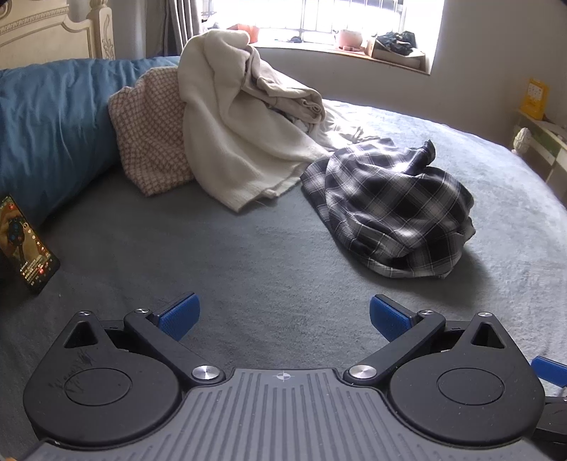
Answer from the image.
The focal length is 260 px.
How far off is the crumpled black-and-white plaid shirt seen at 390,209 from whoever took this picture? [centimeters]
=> About 36.0 centimeters from the camera.
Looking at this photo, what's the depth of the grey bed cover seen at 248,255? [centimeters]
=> Depth: 34.9 centimeters.
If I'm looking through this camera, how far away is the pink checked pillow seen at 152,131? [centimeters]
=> Roughly 46.2 centimeters.
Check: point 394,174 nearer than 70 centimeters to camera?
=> Yes.
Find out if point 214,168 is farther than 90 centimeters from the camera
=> No.
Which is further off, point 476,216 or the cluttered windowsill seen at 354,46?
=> My answer is the cluttered windowsill seen at 354,46.
